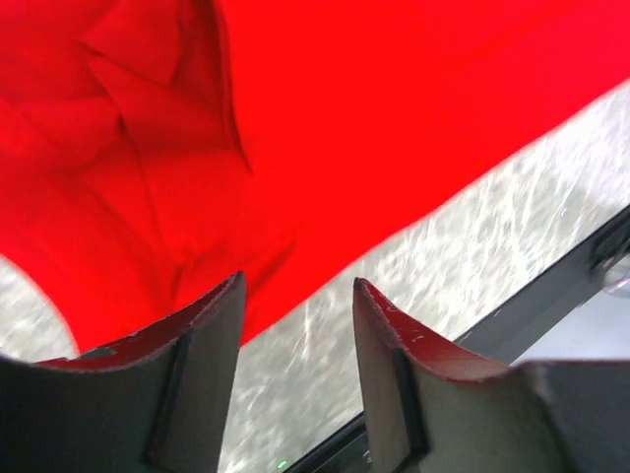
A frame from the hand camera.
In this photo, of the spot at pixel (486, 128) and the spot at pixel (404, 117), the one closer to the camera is the spot at pixel (404, 117).
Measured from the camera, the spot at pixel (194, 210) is 9.4 in away.
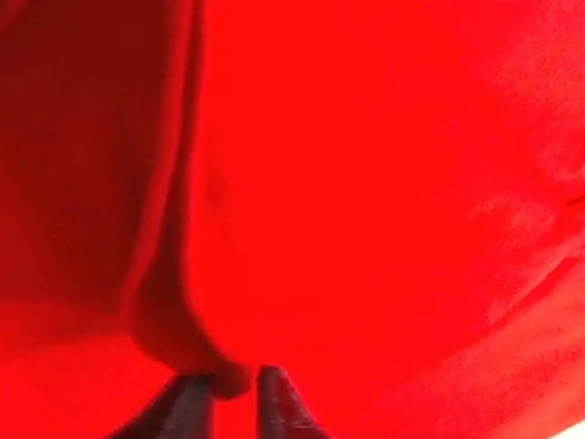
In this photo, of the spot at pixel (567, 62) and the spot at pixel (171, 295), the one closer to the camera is the spot at pixel (171, 295).
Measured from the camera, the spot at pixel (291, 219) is 5.9 in away.
